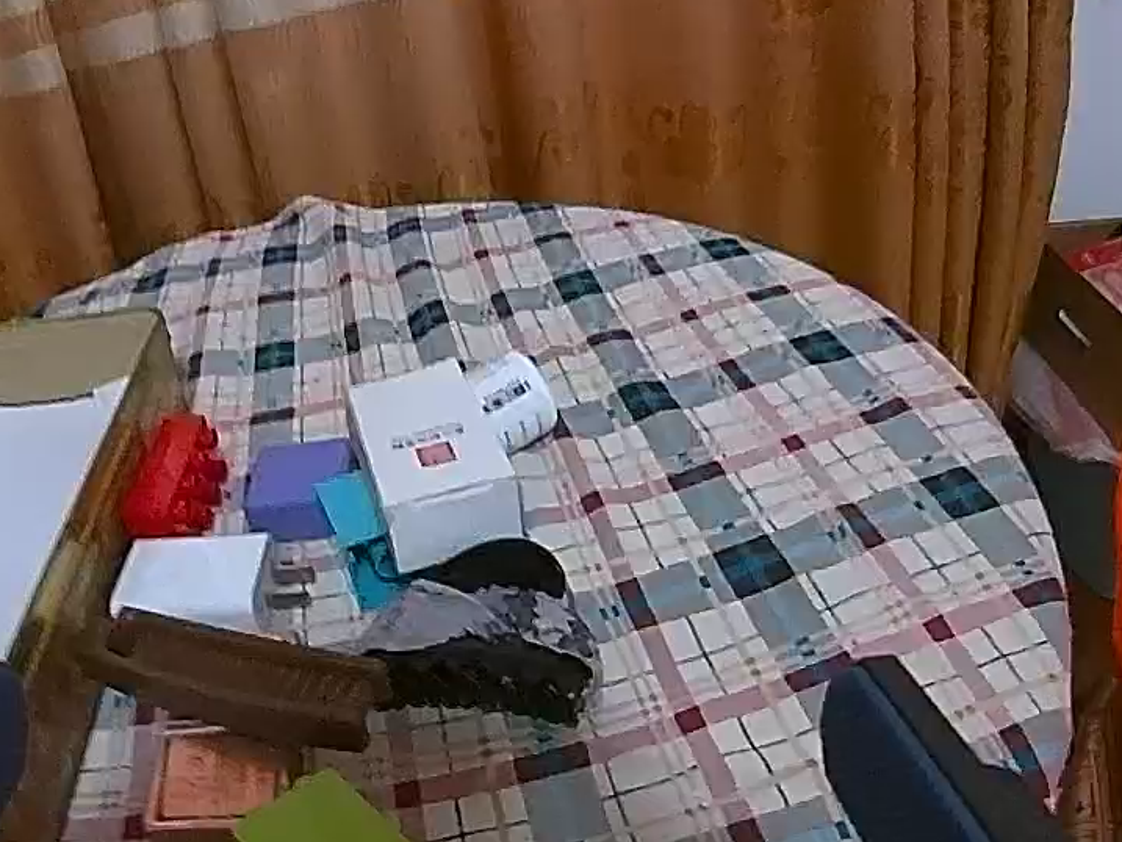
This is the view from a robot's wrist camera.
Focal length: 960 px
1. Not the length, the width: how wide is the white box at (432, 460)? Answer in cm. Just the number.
4.1
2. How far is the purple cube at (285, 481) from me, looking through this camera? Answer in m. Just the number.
0.362
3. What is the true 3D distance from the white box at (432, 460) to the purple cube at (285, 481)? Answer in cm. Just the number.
9.1
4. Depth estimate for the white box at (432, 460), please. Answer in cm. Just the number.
29.1
